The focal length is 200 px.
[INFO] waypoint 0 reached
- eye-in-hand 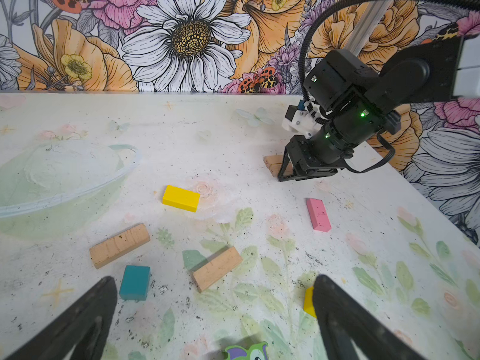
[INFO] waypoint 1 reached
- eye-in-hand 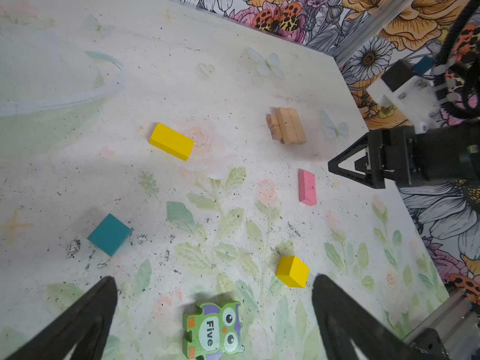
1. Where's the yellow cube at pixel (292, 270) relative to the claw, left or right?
right
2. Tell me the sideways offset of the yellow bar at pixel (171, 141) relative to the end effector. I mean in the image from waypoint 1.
left: 6.2 centimetres
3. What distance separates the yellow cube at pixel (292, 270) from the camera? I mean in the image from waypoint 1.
28.9 centimetres
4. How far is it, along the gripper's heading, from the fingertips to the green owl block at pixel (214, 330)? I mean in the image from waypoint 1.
7.0 centimetres
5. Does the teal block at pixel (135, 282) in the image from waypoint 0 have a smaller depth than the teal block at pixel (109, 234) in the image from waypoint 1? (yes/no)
no
